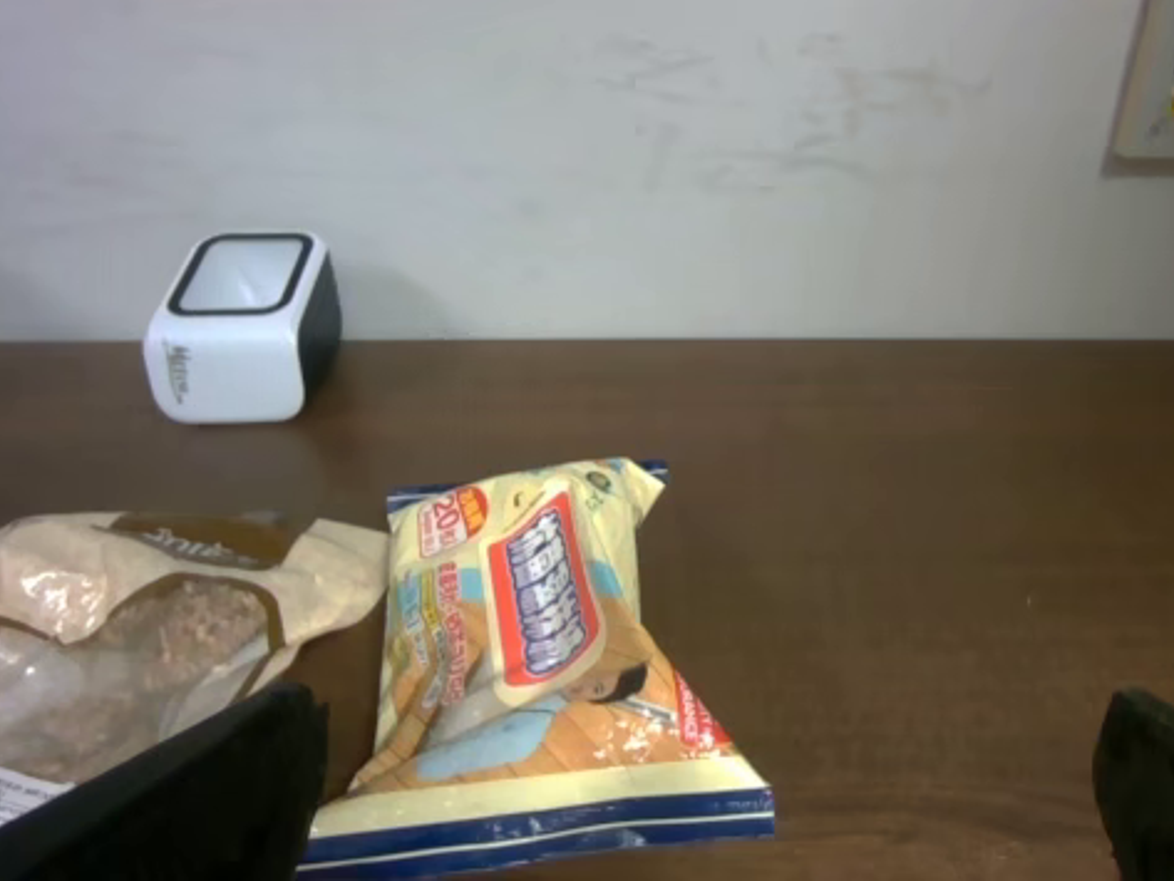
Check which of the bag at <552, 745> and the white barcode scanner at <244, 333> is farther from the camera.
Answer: the white barcode scanner
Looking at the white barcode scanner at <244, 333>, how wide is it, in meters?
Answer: approx. 0.117 m
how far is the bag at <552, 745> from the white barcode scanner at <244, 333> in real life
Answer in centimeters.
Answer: approx. 37.1 cm
